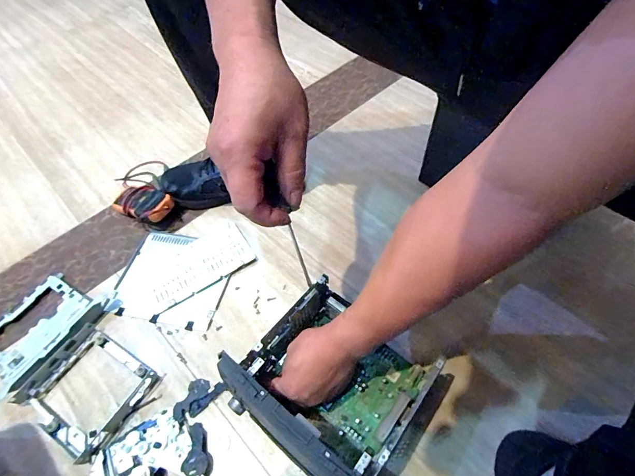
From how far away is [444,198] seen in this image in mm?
284

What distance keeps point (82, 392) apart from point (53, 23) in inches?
54.10

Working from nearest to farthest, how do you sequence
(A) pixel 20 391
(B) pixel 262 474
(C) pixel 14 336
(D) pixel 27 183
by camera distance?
1. (B) pixel 262 474
2. (A) pixel 20 391
3. (C) pixel 14 336
4. (D) pixel 27 183

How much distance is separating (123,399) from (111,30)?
1.20m

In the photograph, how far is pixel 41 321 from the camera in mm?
542

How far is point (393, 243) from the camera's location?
32.7 cm

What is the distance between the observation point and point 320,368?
1.220ft

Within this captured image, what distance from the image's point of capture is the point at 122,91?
929 mm

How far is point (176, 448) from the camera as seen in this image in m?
0.42

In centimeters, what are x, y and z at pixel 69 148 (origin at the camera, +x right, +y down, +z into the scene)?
(-57.0, -20.6, 80.8)

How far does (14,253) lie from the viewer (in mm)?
645

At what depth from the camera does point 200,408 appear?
0.46 m

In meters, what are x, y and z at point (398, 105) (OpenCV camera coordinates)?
(0.189, -0.308, 0.786)

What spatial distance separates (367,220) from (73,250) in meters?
0.54

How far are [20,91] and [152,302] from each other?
0.84 meters

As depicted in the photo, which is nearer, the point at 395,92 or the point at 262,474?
the point at 262,474

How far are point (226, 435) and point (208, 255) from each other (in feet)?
0.94

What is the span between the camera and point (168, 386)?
1.574 ft

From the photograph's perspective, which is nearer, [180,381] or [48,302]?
[180,381]

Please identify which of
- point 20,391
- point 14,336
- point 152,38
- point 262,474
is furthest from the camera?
point 152,38

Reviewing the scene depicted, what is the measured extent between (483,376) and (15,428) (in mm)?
645

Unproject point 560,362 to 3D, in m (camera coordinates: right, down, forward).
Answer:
(0.339, 0.174, 0.451)

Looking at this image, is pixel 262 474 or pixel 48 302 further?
pixel 48 302
